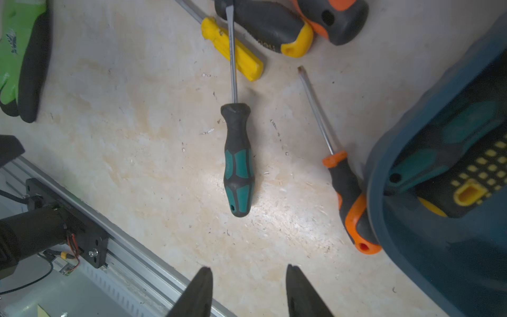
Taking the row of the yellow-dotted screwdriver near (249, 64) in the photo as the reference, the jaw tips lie below it.
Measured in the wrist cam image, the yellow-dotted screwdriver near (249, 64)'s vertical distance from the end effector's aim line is 3.7 in up.
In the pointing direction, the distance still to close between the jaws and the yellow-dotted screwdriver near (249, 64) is 4.1 in.
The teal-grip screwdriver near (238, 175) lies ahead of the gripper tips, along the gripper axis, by 3.0 in.
